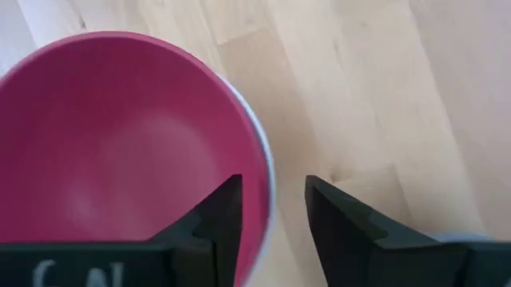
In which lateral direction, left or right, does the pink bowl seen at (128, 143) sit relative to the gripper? Left
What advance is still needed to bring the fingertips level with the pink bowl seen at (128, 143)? 2.5in
